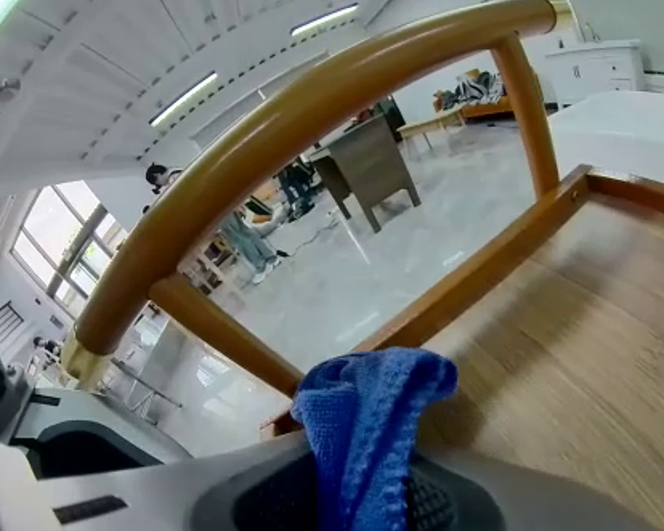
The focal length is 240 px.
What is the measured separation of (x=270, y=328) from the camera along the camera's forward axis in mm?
1852

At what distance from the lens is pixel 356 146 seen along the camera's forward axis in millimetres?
1714

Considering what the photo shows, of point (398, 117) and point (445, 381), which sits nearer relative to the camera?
point (445, 381)

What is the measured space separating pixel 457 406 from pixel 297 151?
137 millimetres

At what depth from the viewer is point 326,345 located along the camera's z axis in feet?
4.296

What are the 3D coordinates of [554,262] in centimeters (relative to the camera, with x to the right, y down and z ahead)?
(12.7, -0.8, 11.1)

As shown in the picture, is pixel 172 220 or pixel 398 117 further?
pixel 398 117

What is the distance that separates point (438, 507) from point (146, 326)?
3.770 meters

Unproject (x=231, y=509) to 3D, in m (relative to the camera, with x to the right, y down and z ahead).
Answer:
(-0.026, 0.057, 0.039)

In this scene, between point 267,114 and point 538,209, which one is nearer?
point 267,114

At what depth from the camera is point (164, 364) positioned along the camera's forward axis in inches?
90.59

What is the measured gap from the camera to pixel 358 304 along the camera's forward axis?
4.716 feet

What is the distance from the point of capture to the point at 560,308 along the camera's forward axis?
91mm

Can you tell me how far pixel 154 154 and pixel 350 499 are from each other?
610.4 centimetres

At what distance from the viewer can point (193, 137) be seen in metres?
4.537

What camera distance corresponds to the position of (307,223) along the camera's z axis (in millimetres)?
3550

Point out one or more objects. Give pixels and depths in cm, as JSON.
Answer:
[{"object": "blue cloth", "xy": [358, 425], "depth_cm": 6.9}]

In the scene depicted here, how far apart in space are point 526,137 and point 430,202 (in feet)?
6.517
